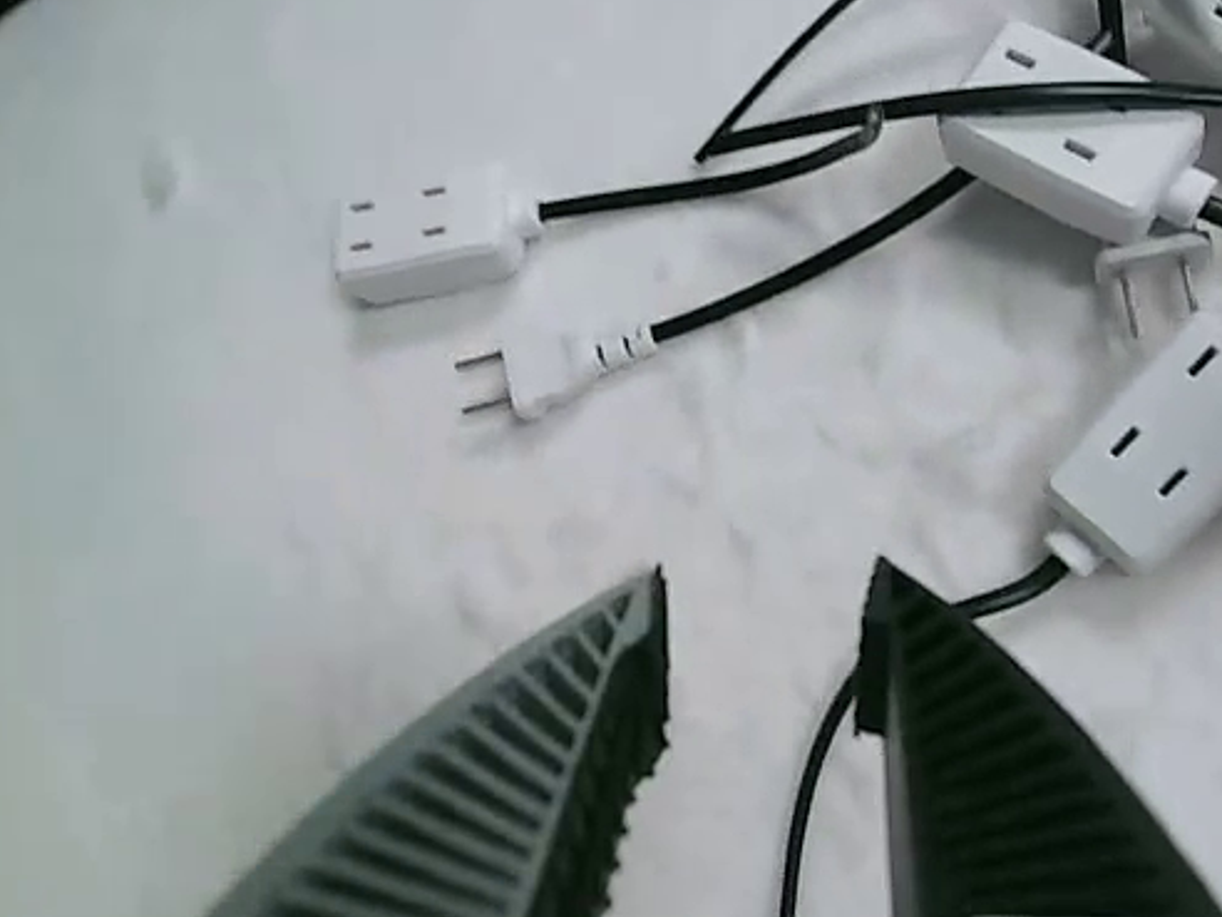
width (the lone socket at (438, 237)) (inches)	1.1
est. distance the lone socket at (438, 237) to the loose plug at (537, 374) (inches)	1.8
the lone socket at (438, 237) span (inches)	2.2
